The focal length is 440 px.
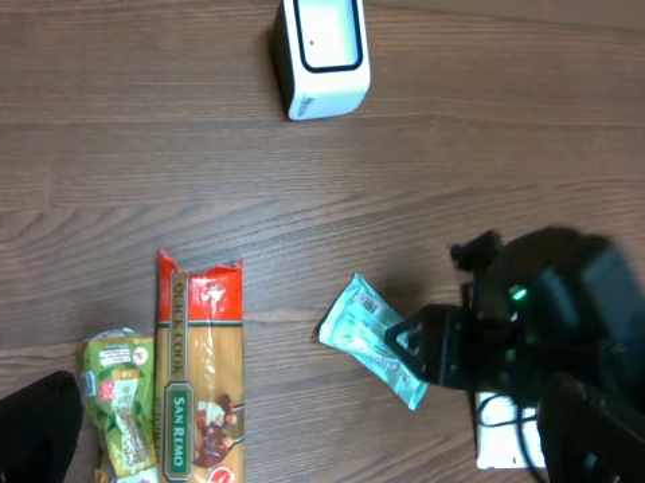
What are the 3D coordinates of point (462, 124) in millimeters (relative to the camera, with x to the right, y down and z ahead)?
(186, -156, 588)

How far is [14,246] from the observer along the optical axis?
1.259ft

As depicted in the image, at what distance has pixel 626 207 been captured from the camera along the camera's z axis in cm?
65.9

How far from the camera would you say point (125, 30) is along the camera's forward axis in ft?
1.509

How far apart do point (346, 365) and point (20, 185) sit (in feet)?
1.205

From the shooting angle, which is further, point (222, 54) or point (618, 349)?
point (222, 54)

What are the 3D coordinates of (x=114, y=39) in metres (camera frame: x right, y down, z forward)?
(-0.222, -0.216, 0.454)

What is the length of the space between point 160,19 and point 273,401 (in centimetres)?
43.2

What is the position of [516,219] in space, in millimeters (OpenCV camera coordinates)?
(255, -29, 584)

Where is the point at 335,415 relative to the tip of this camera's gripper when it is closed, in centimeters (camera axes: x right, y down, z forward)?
(1.8, 14.6, 35.7)

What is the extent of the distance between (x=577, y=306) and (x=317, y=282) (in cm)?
26.5

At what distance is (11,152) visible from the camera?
39.9 centimetres

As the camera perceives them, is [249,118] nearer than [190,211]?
No

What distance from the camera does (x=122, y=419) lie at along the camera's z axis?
339 millimetres

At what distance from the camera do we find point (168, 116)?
1.498ft

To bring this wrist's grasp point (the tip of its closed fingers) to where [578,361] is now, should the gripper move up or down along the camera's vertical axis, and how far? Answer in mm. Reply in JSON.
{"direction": "down", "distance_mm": 41}

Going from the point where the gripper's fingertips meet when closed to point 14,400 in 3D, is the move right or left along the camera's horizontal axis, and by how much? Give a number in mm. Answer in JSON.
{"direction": "left", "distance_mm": 50}

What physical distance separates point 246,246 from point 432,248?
22.4cm

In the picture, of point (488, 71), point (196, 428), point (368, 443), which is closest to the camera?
point (196, 428)

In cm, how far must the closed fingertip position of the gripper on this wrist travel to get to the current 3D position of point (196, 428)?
31.7

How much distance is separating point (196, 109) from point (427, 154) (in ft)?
0.940

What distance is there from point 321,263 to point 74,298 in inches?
9.72

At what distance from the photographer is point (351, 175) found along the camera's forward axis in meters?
0.516

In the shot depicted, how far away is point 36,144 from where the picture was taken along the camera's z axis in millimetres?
407

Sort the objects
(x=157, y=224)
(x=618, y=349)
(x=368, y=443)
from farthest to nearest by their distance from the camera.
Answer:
(x=368, y=443), (x=157, y=224), (x=618, y=349)

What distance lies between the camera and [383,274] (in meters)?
0.503

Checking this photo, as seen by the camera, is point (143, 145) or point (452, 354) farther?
point (143, 145)
